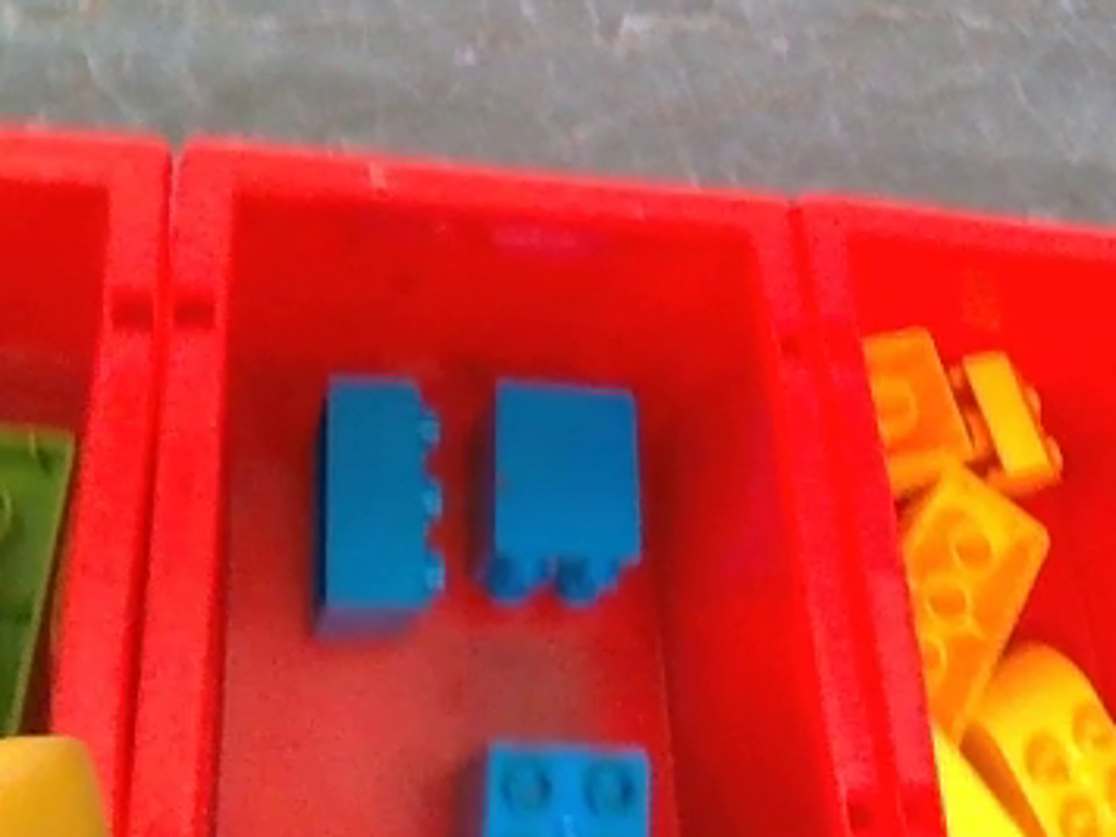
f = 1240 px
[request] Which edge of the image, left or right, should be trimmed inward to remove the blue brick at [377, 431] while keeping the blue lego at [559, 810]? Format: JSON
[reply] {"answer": "left"}
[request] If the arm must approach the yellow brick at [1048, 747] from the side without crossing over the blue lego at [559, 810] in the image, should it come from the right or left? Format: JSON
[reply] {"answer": "right"}
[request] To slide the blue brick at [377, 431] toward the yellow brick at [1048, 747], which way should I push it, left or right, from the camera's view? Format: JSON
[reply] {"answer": "right"}
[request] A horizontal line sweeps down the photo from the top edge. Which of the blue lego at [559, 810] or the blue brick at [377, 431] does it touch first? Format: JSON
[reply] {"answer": "the blue brick"}
